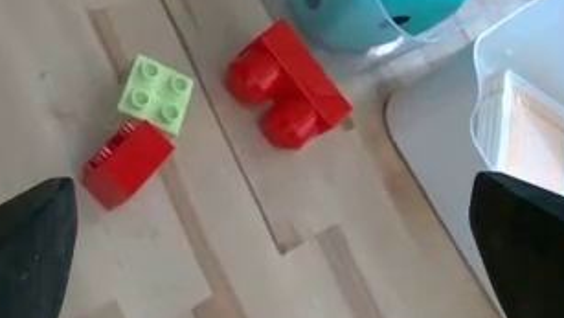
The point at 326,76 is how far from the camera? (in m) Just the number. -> 0.327
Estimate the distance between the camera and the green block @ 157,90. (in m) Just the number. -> 0.282
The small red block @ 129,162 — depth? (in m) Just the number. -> 0.254
